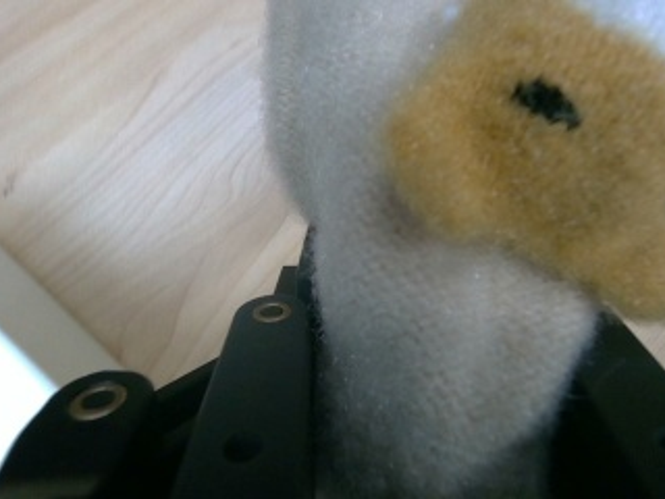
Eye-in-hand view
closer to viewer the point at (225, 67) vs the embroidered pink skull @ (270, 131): not in this picture
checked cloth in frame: 0
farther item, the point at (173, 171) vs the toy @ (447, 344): the point at (173, 171)
